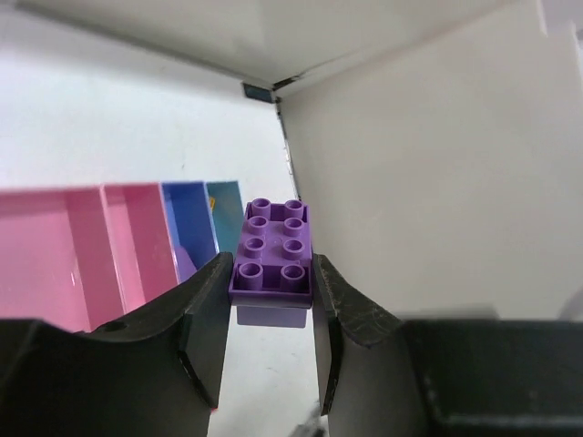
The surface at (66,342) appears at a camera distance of 4.2 cm.
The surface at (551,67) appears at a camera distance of 62.9 cm.
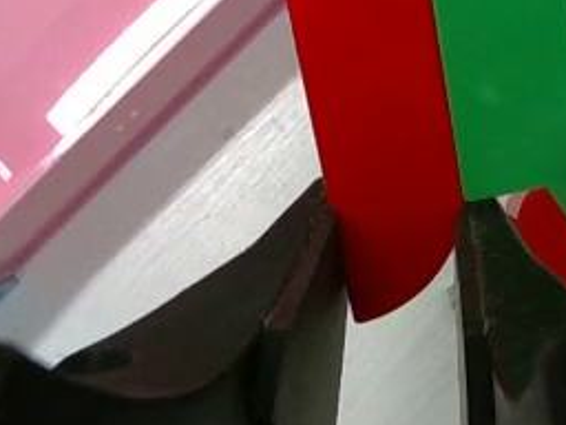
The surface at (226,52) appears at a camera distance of 32.3 cm.
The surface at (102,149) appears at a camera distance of 29.9 cm.
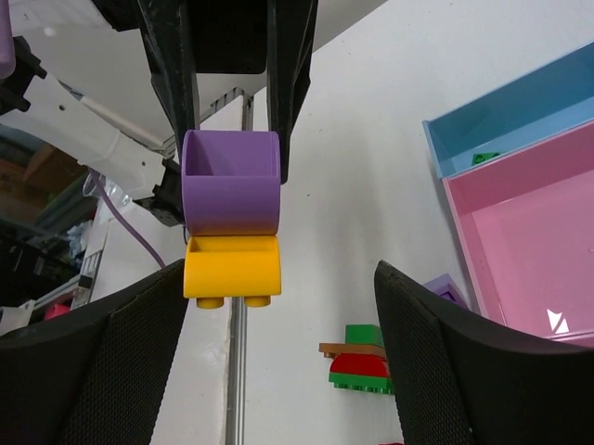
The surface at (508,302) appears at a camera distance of 32.1 cm.
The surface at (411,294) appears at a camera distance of 10.5 cm.
